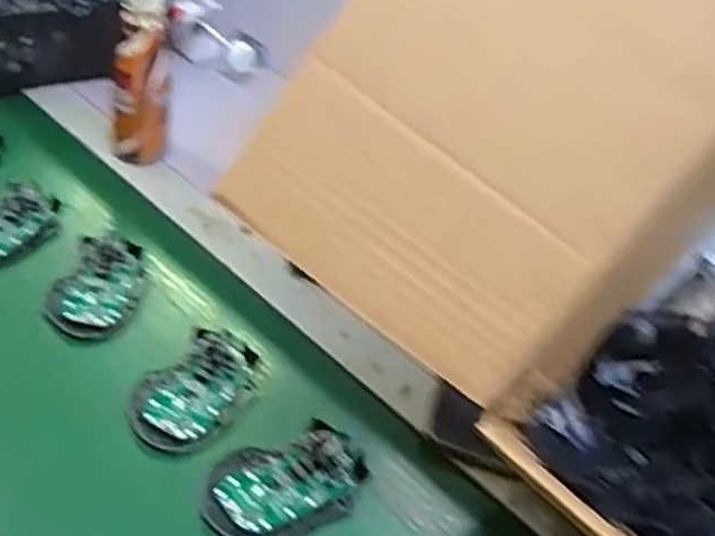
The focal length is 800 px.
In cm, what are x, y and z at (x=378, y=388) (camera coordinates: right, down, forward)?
(1.4, 9.6, 63.6)

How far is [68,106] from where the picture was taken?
83.8 centimetres

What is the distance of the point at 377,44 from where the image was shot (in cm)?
42.8

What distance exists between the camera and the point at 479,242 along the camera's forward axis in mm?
438

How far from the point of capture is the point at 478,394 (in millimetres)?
429

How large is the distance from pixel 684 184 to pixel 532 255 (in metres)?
0.074

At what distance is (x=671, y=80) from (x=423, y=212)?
124mm

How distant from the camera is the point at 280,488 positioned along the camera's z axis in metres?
0.512

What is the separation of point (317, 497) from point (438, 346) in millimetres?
149

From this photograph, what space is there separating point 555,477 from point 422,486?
30.5 centimetres

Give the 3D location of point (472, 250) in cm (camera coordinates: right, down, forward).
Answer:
(5.6, -0.7, 43.9)

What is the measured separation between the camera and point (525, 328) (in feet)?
1.405

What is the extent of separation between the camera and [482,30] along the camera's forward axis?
0.436 metres

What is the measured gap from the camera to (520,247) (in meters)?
0.433

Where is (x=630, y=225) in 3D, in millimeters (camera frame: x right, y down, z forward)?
(126, -17, 427)

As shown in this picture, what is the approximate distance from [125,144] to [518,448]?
1.636 feet

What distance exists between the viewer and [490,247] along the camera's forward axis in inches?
17.19

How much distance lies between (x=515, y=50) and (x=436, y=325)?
14.0 centimetres
